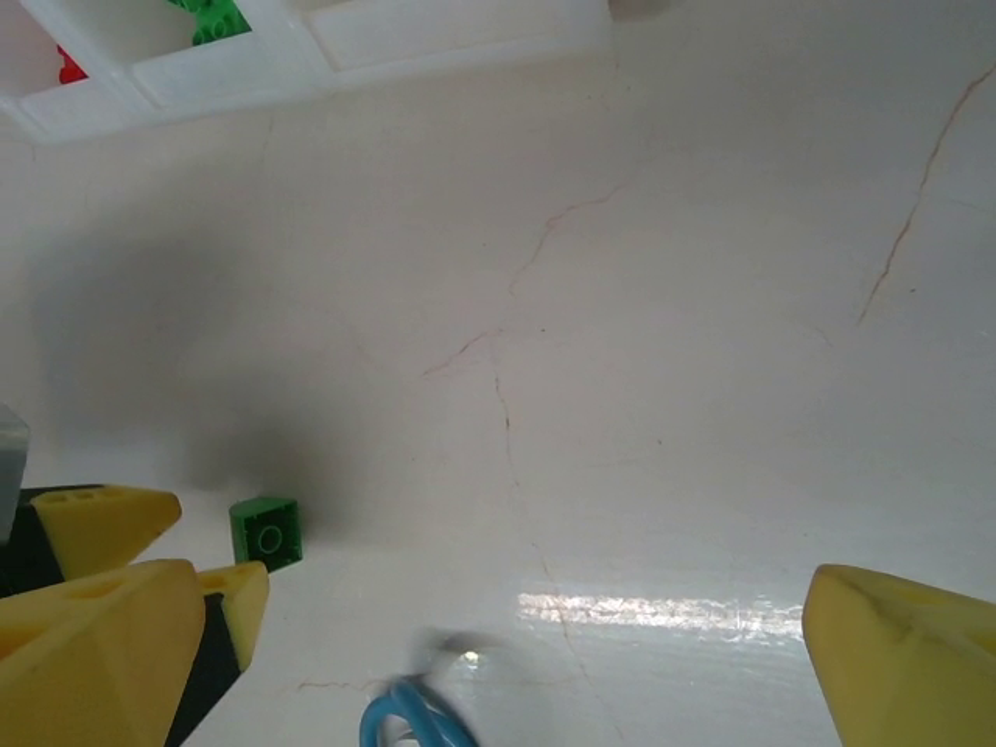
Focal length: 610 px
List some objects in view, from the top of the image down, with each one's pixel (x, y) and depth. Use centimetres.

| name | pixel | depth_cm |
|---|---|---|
| white plastic tray | [70, 69] | 33.9 |
| red toy block | [70, 72] | 33.9 |
| blue scissors | [430, 719] | 25.0 |

